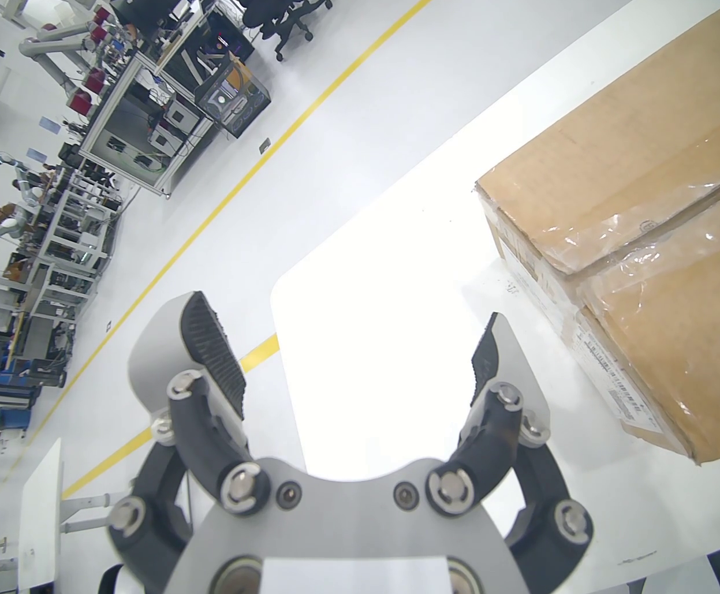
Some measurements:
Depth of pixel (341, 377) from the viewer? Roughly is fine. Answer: Around 0.5 meters.
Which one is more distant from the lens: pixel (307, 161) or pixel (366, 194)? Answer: Pixel (307, 161).
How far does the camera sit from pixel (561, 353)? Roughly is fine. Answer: Around 0.3 meters.
